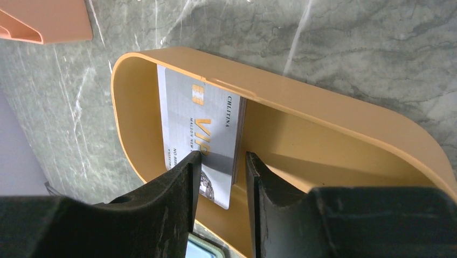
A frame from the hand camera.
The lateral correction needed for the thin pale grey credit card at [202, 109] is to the left.
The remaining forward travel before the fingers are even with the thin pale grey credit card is 1.3 centimetres.
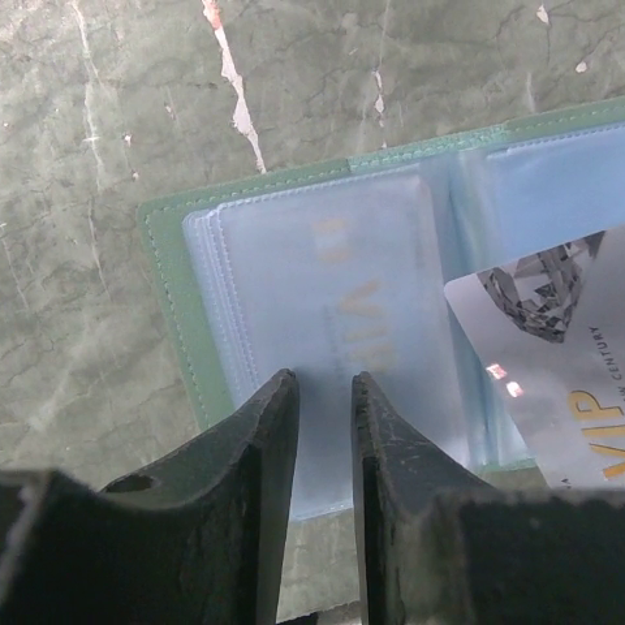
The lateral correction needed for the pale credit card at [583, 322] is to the right.
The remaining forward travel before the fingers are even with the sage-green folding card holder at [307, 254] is 3.1 centimetres.
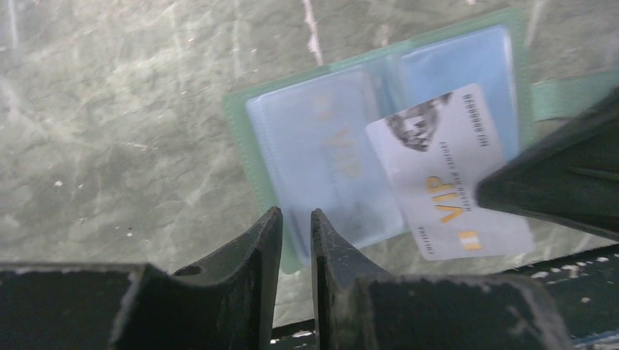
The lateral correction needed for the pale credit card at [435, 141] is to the right.
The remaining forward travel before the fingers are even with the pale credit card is 2.9 centimetres.
